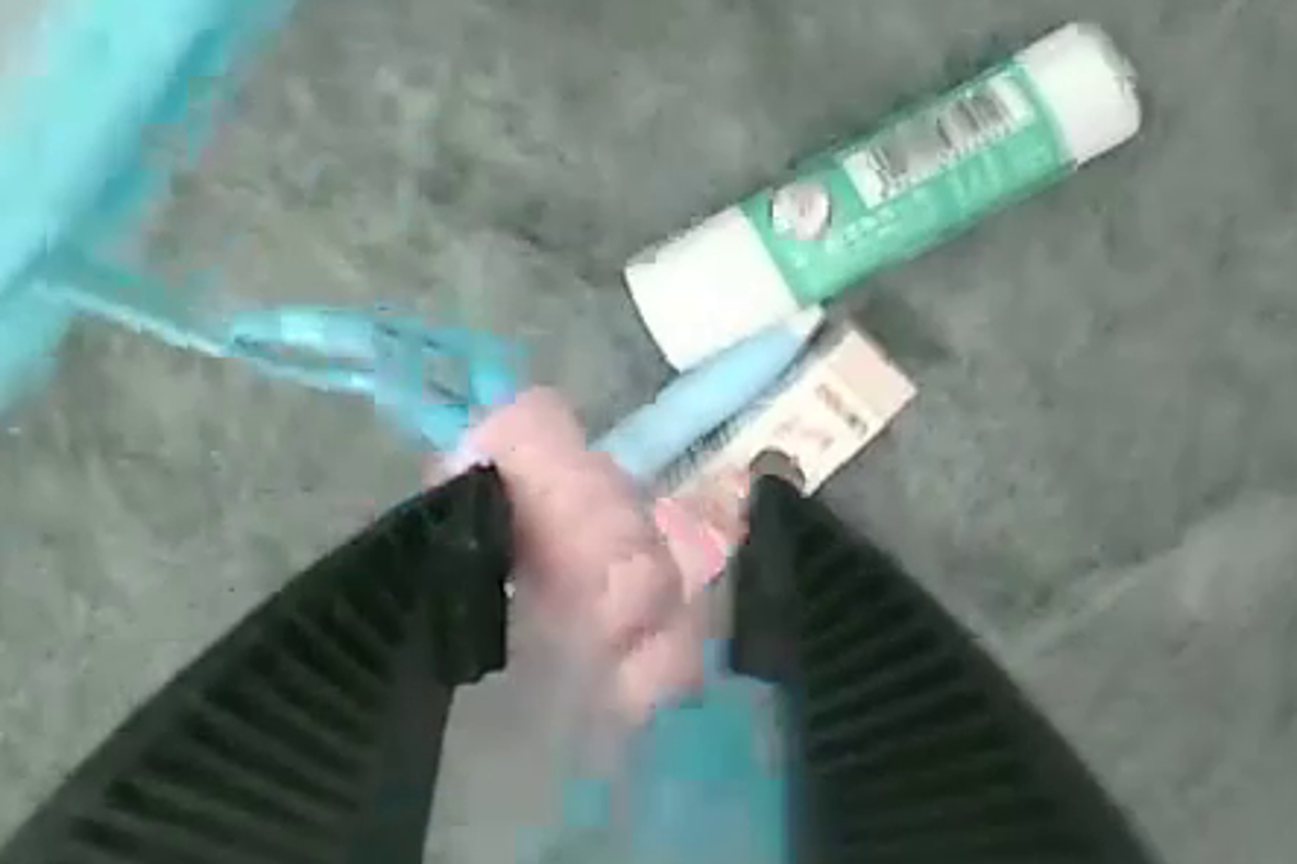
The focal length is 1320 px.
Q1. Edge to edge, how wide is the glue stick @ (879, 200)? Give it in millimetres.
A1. 21 mm

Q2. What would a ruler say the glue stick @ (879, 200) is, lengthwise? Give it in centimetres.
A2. 8.6 cm

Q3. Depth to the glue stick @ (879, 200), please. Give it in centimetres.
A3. 20.8 cm

